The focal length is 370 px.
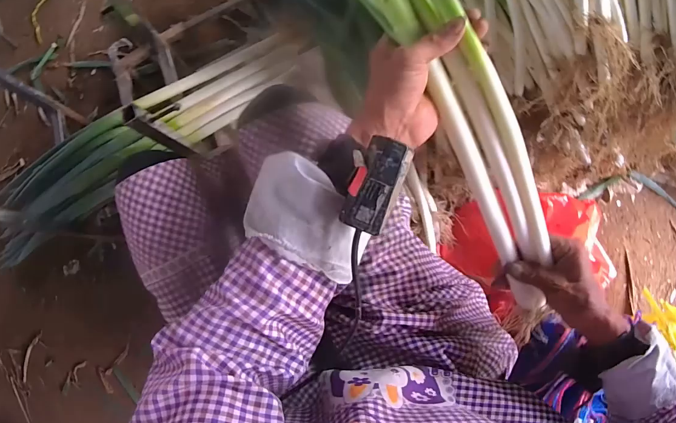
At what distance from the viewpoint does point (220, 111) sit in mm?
665

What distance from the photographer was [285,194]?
0.959 feet

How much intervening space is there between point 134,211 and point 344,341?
0.930 ft

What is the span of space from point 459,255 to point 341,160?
0.653m

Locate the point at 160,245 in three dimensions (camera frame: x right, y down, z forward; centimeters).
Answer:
(-19.1, 4.3, 37.4)

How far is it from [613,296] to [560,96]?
0.696 meters

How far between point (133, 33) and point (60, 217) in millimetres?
432

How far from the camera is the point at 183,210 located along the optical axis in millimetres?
385

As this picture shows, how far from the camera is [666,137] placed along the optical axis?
1.717 ft

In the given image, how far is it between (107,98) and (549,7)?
122.9cm

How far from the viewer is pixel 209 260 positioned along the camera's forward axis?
0.391m

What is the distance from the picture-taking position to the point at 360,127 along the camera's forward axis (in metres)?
0.299

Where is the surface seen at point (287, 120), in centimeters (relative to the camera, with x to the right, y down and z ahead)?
(-5.3, -9.4, 37.7)

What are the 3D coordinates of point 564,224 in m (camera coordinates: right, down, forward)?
(0.487, 0.047, 0.704)

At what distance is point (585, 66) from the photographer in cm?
46.2

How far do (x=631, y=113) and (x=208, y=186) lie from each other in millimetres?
702

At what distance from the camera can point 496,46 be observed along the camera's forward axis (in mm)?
577

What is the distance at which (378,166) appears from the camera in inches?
10.05
